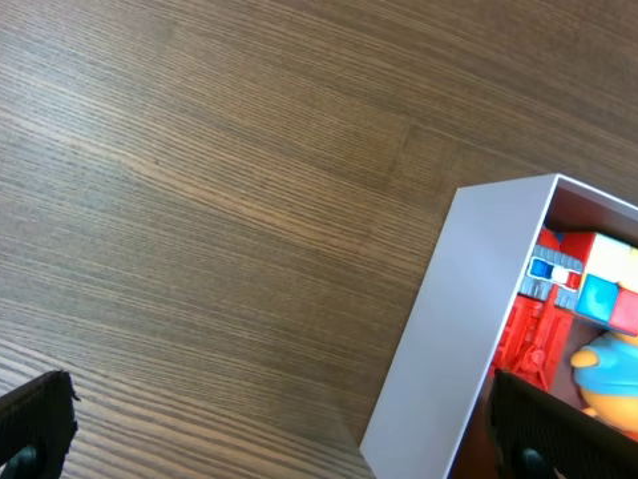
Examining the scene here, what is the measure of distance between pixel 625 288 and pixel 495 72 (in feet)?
0.521

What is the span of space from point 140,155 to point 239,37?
0.097 metres

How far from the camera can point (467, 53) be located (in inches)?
11.78

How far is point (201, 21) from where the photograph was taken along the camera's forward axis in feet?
0.863

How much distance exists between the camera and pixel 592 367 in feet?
0.972

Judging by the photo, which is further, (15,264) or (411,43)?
(411,43)

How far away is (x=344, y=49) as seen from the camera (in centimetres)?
28.2

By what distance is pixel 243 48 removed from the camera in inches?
10.58

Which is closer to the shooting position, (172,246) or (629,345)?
(172,246)

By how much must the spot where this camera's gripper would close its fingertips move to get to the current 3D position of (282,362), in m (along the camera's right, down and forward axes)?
(-0.015, 0.046, 0.185)

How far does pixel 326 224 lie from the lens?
28.3cm

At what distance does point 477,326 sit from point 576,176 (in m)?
0.167

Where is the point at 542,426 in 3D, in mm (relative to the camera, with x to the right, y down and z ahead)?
(39, 33, 79)

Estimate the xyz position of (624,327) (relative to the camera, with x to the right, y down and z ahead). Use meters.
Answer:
(0.180, 0.052, 0.269)

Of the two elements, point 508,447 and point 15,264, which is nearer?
point 508,447

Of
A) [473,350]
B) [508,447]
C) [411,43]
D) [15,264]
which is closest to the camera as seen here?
[508,447]

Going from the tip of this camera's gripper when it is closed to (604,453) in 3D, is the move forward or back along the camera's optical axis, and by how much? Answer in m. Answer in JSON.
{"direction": "back", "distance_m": 0.029}

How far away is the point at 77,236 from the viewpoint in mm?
252

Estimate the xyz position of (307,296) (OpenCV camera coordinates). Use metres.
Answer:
(-0.008, 0.037, 0.282)

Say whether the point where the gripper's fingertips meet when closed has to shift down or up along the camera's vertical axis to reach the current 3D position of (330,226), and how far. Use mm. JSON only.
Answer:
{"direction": "up", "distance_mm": 42}

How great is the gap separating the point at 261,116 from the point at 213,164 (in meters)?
0.043

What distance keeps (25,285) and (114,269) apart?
0.176 ft

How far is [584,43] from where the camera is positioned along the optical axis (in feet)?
1.039

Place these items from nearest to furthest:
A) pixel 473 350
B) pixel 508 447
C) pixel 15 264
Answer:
pixel 508 447
pixel 473 350
pixel 15 264

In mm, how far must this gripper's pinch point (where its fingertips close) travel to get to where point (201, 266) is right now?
186

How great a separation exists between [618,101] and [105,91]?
0.350 m

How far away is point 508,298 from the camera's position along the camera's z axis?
207mm
